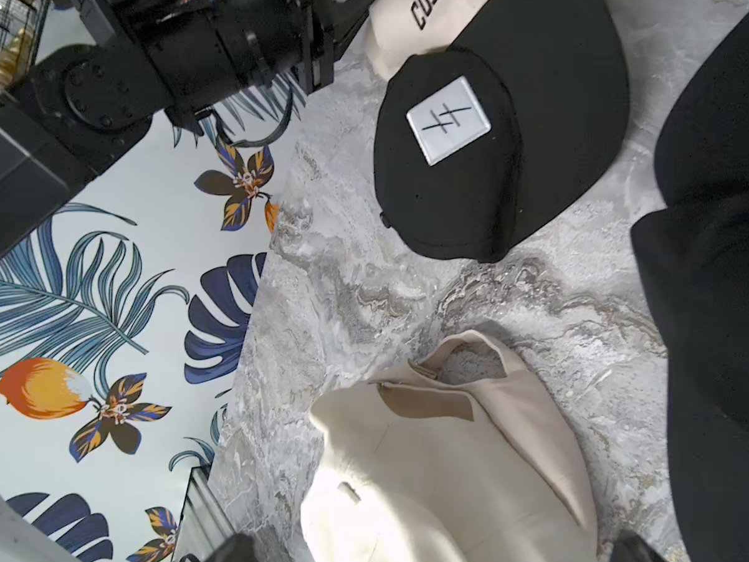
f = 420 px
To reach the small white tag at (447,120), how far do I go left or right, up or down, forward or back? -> 0.006 m right, 0.072 m up and 0.271 m forward
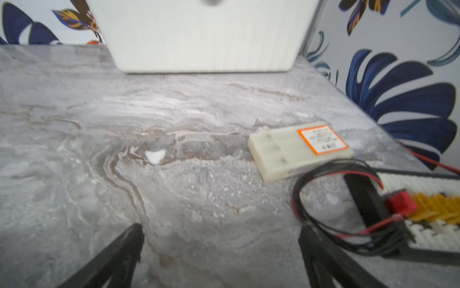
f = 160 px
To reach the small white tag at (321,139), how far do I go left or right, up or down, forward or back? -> 0.107 m right, 0.011 m up and 0.096 m forward
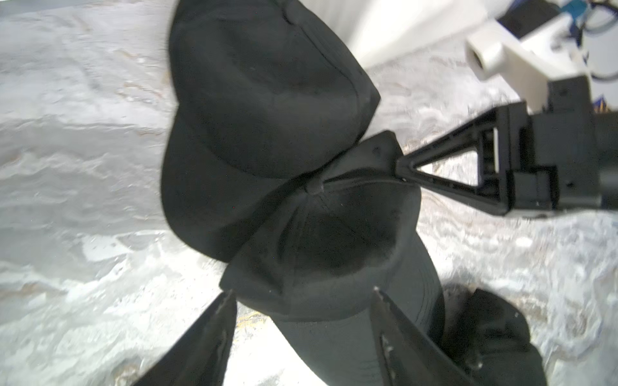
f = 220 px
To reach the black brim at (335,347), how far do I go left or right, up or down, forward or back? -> 0.029 m right, 0.131 m down and 0.052 m forward
